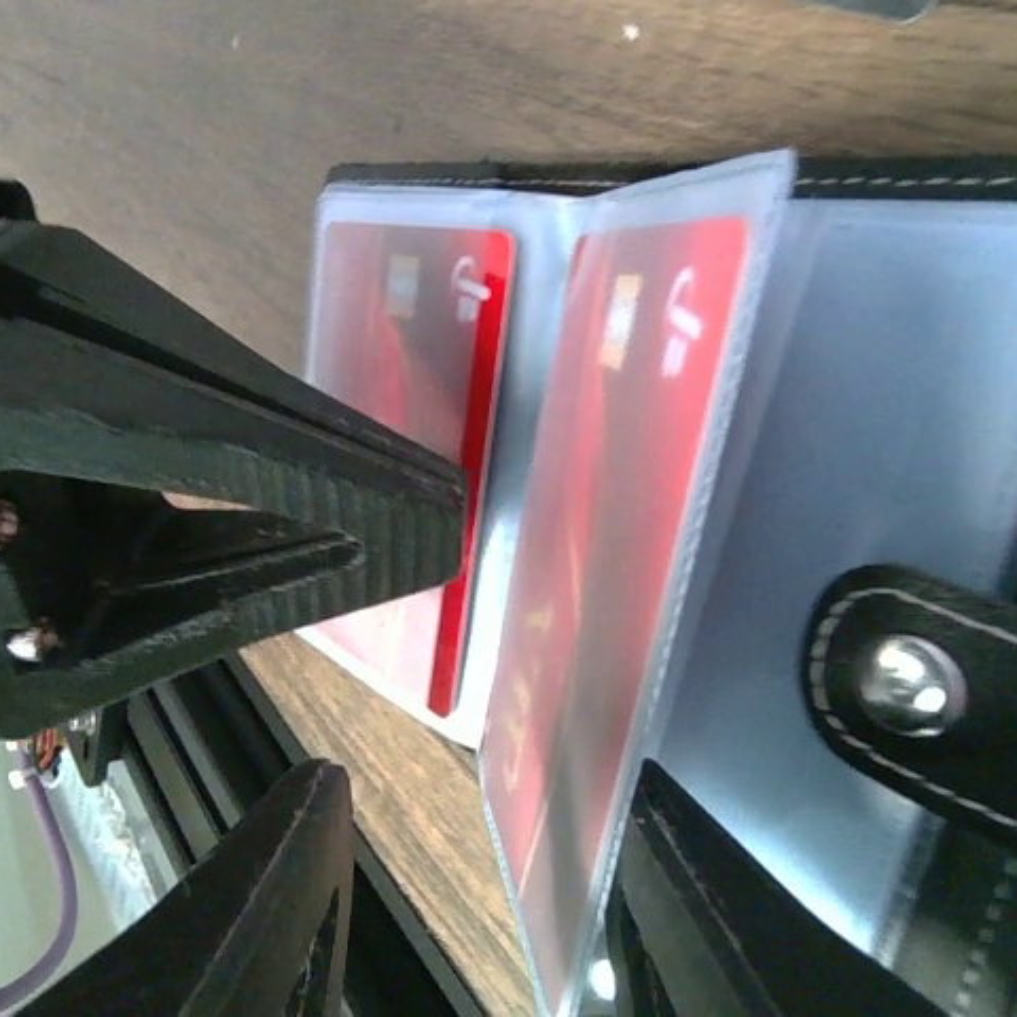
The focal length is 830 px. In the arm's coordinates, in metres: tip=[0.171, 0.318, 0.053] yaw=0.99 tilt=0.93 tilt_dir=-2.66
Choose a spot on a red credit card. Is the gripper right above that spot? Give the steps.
Red credit card: pixel (412, 297)
Spot straight below the gripper: (545, 783)
Offset right in the image ≈ -0.048 m
Offset up in the image ≈ 0.070 m
Image right, in the arm's axes = (cos(yaw), sin(yaw)) = (cos(0.99), sin(0.99)) = (0.549, 0.836)
Image up, in the arm's axes = (-sin(yaw), cos(yaw)) = (-0.836, 0.549)
Move = offset right × image right + offset up × image up = -0.048 × (0.549, 0.836) + 0.070 × (-0.836, 0.549) = (-0.085, -0.002) m
Target = tip + move = (0.171, 0.318) + (-0.085, -0.002) = (0.086, 0.316) m
Distance to move = √((-0.085)² + (-0.002)²) = 0.085 m
Lined up (within 0.02 m)? 0.085 ≥ 0.02, so no
